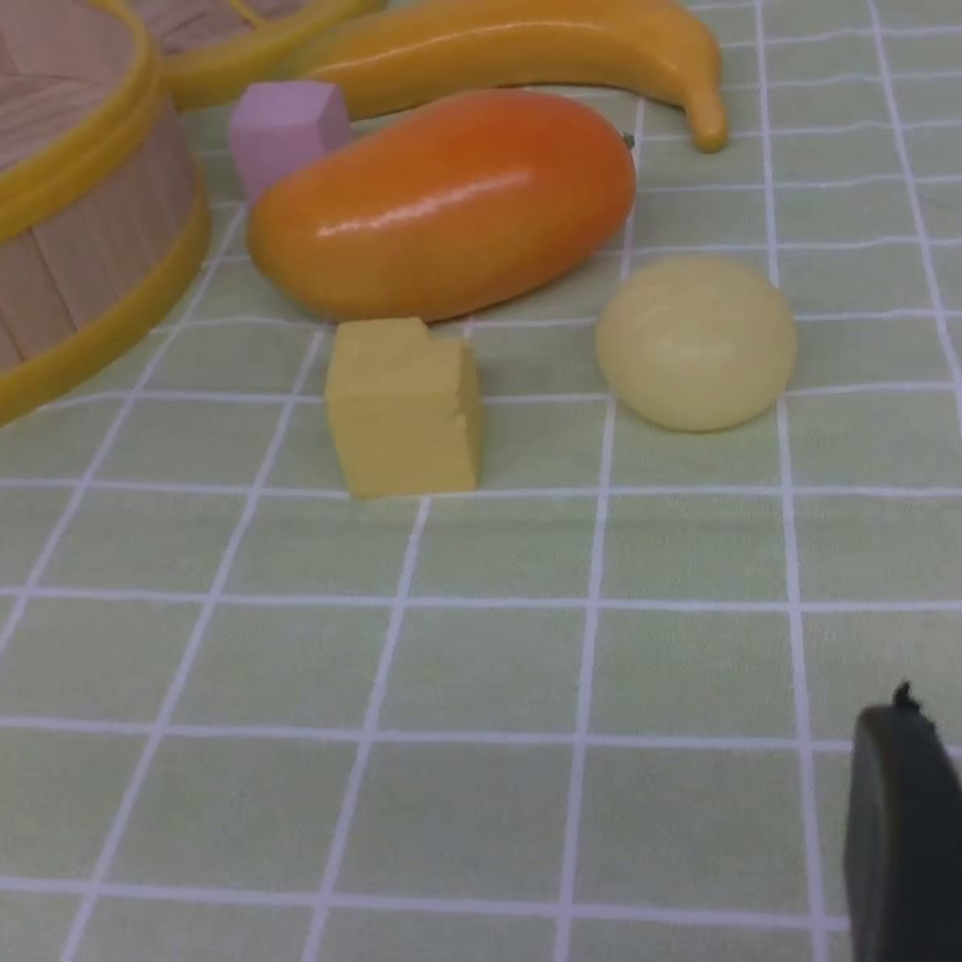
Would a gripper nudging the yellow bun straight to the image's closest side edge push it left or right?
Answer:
Right.
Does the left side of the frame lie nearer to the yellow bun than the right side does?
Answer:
No.
